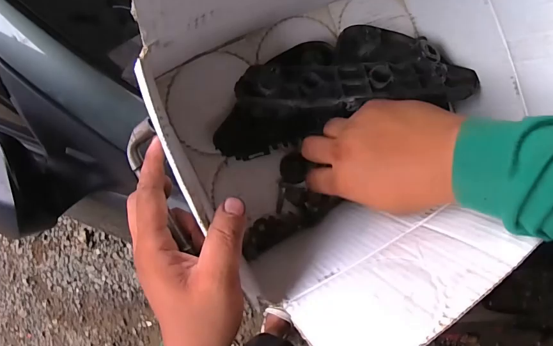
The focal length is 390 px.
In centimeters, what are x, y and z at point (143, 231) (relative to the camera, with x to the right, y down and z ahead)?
(-9.8, 4.0, 27.2)

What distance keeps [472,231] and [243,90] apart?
23.2 centimetres

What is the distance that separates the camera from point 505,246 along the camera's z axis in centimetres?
24.1

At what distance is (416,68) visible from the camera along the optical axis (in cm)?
38.9

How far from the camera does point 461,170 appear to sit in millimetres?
248

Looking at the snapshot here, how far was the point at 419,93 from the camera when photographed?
38.4 cm

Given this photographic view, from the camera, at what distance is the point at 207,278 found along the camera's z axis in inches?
10.00

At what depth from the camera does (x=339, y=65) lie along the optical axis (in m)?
0.40

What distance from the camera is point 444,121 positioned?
0.28 metres

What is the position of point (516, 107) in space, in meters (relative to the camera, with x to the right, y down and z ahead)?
(0.253, -0.075, 0.362)

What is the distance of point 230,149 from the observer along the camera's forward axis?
1.269 ft

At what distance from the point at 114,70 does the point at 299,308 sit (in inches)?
10.90

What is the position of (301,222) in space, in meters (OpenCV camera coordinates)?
(0.027, 0.052, 0.419)

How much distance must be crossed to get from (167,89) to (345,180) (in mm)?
202

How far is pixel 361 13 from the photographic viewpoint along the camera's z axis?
434 millimetres
